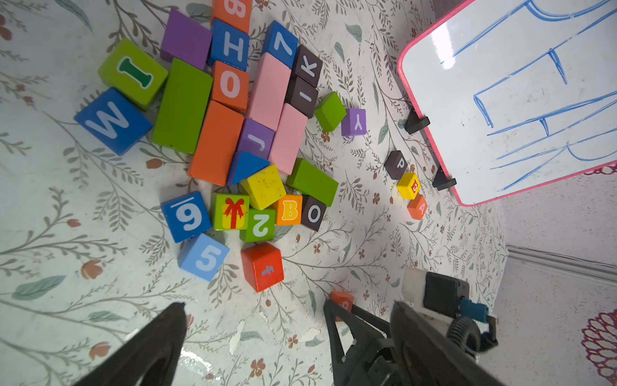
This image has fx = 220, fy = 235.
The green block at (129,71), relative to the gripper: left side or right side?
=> Left.
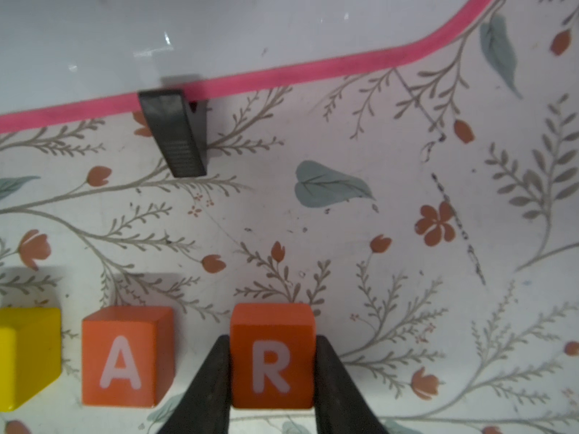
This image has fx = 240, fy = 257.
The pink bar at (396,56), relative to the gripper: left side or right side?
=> Right.
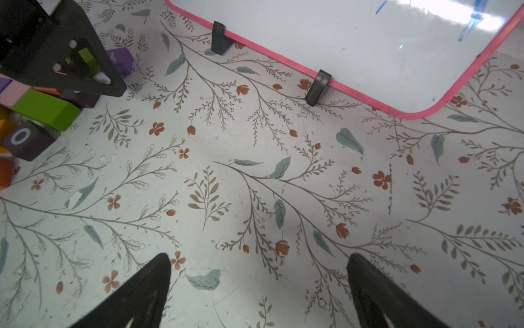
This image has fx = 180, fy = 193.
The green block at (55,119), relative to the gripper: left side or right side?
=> Left.
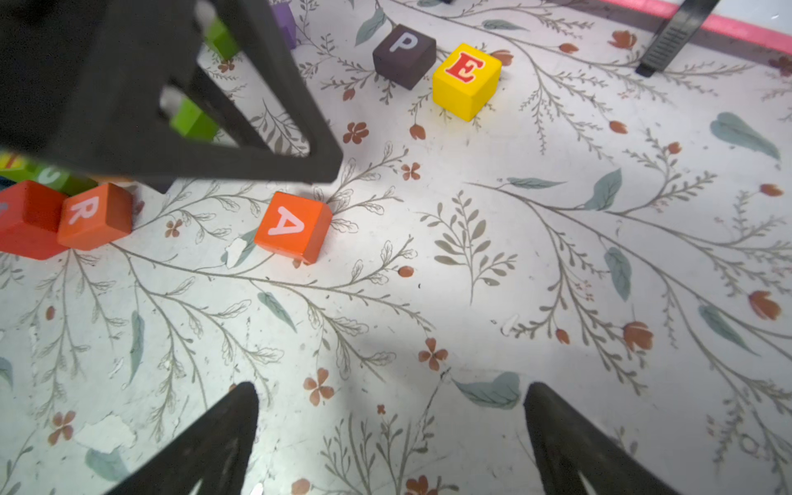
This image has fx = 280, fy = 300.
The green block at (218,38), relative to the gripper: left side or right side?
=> Left.
